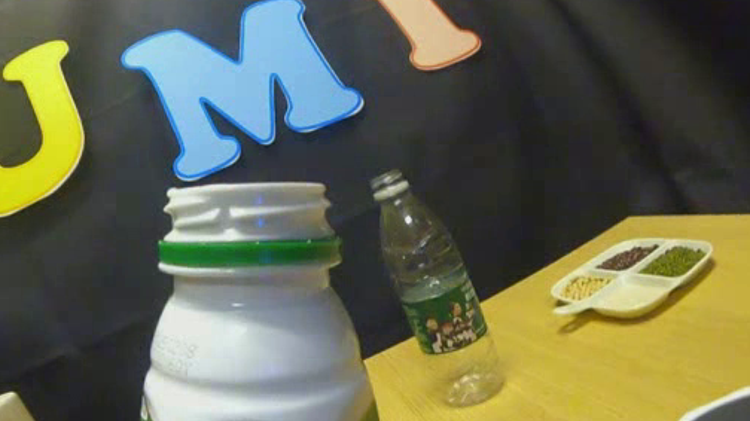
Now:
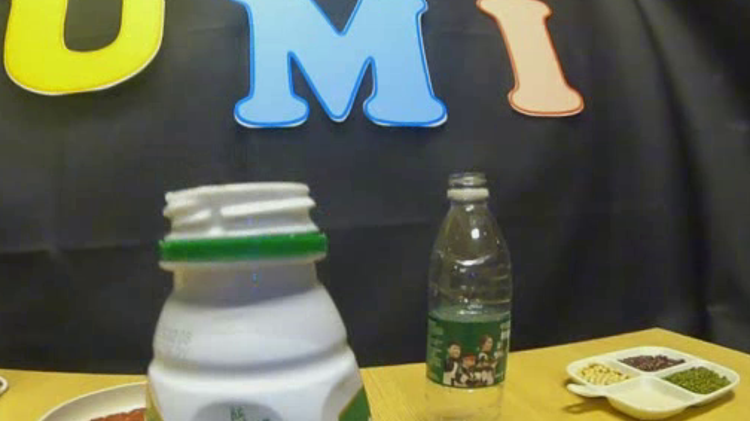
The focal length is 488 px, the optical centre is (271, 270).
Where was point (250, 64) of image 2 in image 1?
[170, 122]
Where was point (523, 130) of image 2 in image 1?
[436, 84]
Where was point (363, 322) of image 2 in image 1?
[362, 314]
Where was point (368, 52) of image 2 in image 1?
[269, 70]
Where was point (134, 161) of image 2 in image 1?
[108, 247]
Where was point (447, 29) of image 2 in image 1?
[330, 18]
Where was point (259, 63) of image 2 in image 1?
[177, 117]
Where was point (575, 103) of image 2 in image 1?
[472, 42]
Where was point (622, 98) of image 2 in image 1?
[514, 21]
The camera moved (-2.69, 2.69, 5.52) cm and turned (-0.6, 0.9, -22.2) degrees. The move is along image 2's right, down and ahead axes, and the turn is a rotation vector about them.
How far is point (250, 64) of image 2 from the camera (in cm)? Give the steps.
In image 1: (170, 122)
Lens distortion: too large to triangulate
Depth by eye ≈ 61.5 cm
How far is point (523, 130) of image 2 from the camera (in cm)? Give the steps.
In image 1: (436, 84)
Lens distortion: too large to triangulate
Depth by eye ≈ 63.9 cm
